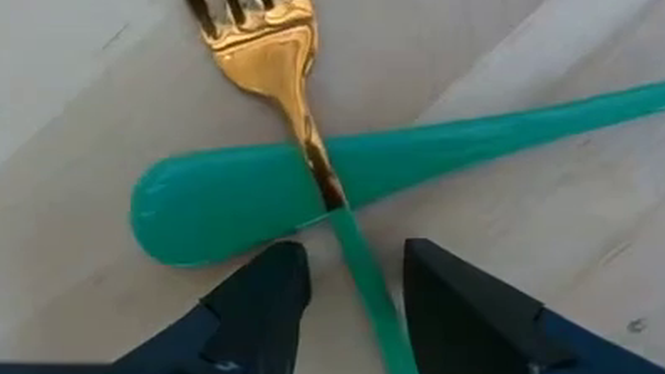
Tell me the distance from the viewpoint to the spot at (644, 180). Report lengths in meters. 0.108 metres
Could you estimate how far the gold-headed fork at pixel (270, 51) is from the camera (meters)? 0.099 metres
Please give distance of the spot at (133, 131) from the gold-headed fork at pixel (270, 51). Report lengths in meters. 0.030 metres
what is distance of the spot at (106, 331) to the camera
Report lengths in meters. 0.101 metres
How far from the camera would you say the spot at (242, 111) is (meters)? 0.101 metres
how far between the spot at (640, 135) and the spot at (106, 331)
Report lengths in meters. 0.108 metres
How distant is the spot at (76, 230) from the spot at (242, 111) (meters)? 0.039 metres
